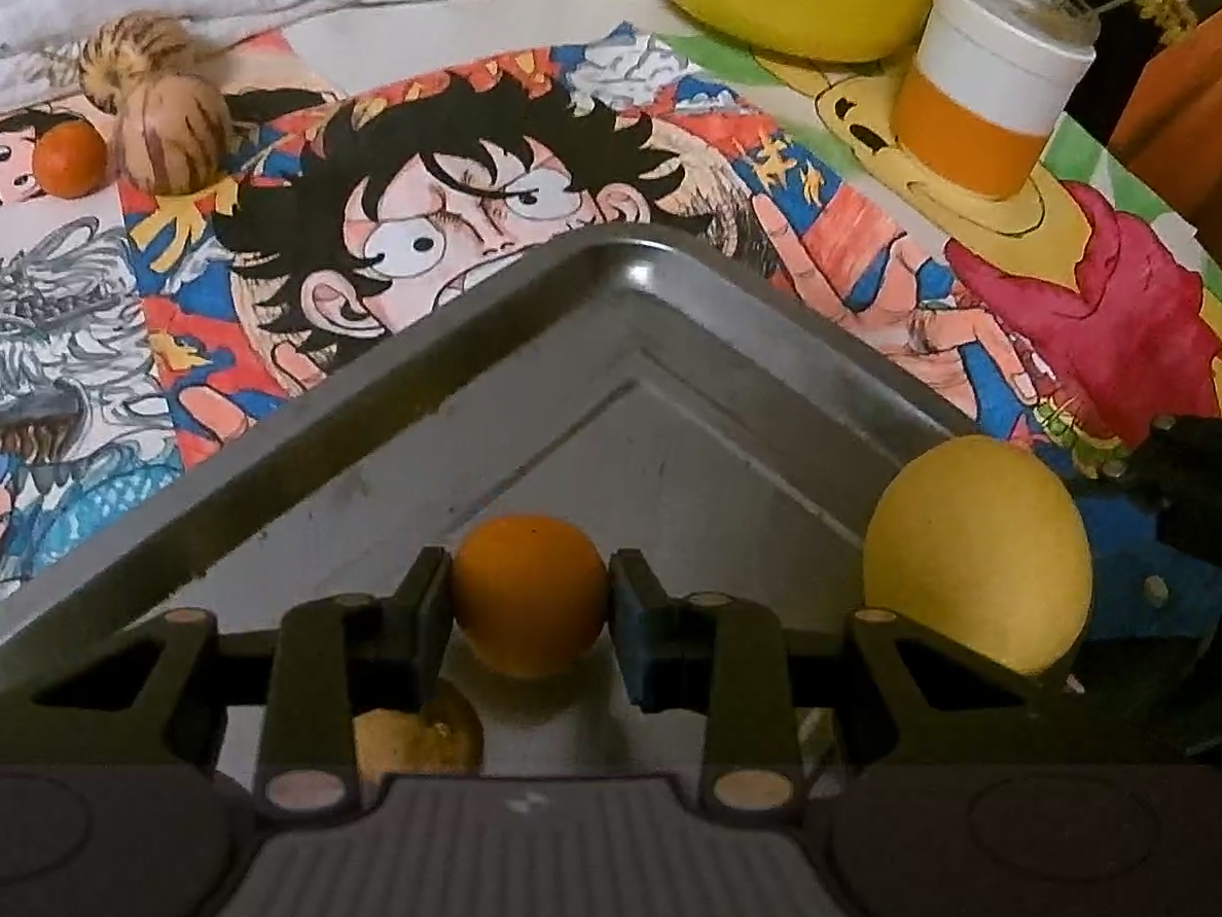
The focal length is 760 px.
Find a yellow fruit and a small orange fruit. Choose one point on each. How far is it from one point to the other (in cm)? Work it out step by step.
Yellow fruit: pixel (976, 544), depth ~ 13.5 cm
Small orange fruit: pixel (531, 582), depth ~ 14.3 cm
Gap across the image ~ 9.2 cm
Depth gap = 14.3 - 13.5 = 0.8 cm
Straight-line distance = sqrt(gap across the image**2 + depth gap**2) = sqrt(9.2**2 + 0.8**2) = 9.2 cm
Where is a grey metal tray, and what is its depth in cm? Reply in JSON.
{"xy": [627, 387], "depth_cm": 22.9}
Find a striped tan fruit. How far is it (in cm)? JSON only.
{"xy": [171, 132], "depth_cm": 24.9}
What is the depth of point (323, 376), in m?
0.23
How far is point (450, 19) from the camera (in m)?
0.38
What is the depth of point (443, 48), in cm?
36.1
